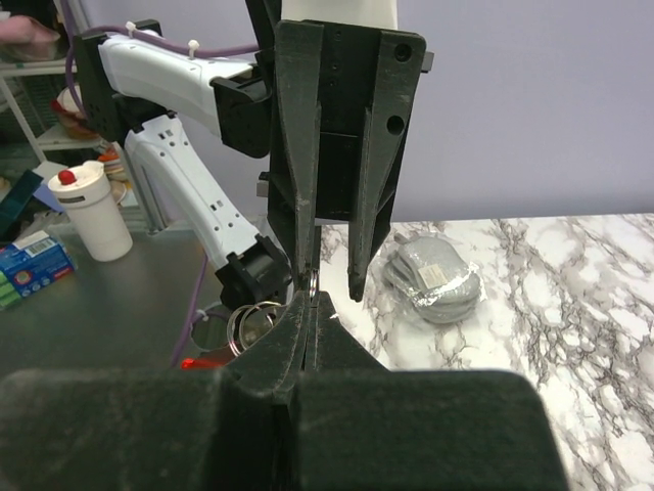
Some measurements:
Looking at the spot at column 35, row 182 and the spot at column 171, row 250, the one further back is the spot at column 35, row 182.
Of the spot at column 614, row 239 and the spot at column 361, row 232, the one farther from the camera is the spot at column 614, row 239.
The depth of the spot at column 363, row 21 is 19.1cm.
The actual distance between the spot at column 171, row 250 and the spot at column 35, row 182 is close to 170.1cm.
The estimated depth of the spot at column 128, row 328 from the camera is 61.5cm.
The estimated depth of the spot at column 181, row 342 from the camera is 58.5cm.
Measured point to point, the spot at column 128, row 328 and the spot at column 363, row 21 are 58.4cm apart.
